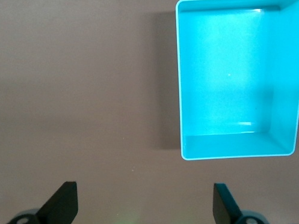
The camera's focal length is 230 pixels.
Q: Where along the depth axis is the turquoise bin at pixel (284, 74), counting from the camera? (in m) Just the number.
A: 0.481
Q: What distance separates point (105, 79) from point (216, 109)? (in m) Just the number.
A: 0.281
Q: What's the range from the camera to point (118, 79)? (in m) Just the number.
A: 0.559
